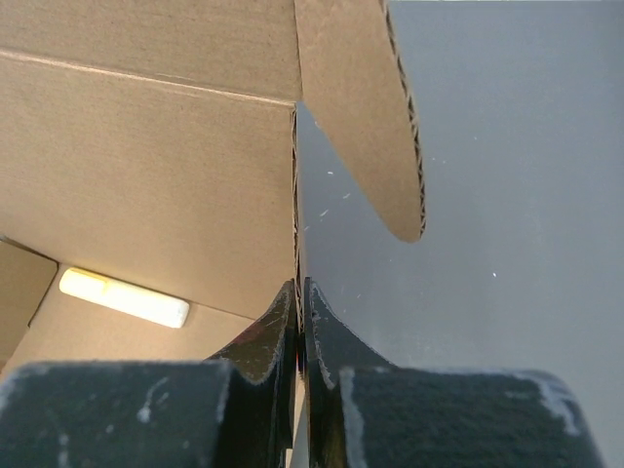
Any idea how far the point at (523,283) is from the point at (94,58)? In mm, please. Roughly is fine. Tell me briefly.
About 341 mm apart.
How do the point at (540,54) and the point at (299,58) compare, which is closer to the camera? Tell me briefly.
The point at (299,58), I think.
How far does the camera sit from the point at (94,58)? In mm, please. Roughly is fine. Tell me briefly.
Estimated at 103 mm.
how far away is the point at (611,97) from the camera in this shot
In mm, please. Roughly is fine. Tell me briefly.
About 384 mm.
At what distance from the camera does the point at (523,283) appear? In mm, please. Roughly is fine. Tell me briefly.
327 mm or so.
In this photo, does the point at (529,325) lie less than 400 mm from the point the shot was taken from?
yes
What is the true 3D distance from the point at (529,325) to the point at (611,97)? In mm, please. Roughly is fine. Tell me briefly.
roughly 257 mm
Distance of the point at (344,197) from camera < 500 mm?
yes
